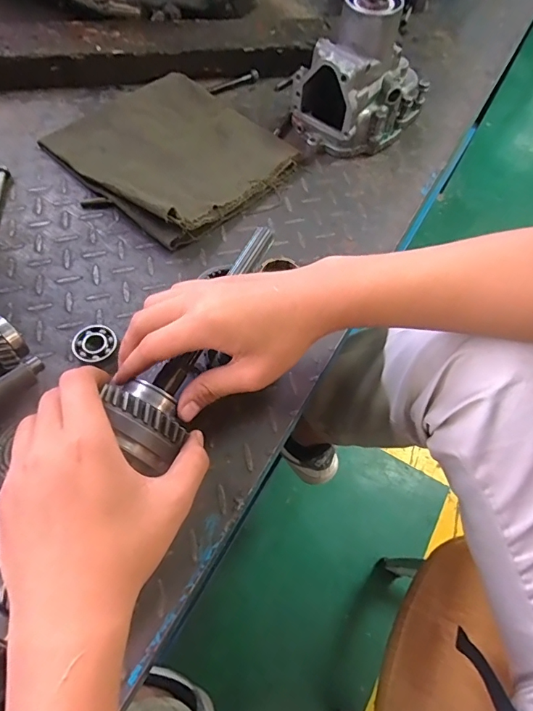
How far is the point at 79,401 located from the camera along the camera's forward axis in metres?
0.259

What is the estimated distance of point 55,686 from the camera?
198 mm

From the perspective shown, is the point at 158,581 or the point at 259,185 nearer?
the point at 158,581

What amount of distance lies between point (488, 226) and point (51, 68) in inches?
51.61

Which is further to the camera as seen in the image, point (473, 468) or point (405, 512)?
point (405, 512)

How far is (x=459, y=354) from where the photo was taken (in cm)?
36.5

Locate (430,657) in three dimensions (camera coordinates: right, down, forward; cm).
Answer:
(20.0, 36.9, 53.2)

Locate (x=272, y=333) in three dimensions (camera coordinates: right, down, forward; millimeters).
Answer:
(4, -15, 299)

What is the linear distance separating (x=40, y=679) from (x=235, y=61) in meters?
0.686

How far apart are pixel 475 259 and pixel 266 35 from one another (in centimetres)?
51.6

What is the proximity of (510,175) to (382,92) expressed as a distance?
4.174 feet

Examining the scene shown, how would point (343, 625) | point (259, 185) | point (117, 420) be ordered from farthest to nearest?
point (343, 625) > point (259, 185) > point (117, 420)

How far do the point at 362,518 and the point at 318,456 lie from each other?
38.1 cm

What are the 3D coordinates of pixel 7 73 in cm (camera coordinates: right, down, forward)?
(-33.5, -36.5, 56.0)

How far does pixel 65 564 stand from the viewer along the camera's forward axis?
0.715ft

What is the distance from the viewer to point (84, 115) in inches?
21.93

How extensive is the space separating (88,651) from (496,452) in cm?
32.8

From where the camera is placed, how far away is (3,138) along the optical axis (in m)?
0.532

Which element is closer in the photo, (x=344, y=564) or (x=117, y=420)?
(x=117, y=420)

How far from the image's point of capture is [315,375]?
40.5cm

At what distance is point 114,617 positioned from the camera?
0.219 metres

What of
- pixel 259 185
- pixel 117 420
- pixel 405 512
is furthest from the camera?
pixel 405 512

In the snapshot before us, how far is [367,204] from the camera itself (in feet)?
1.681
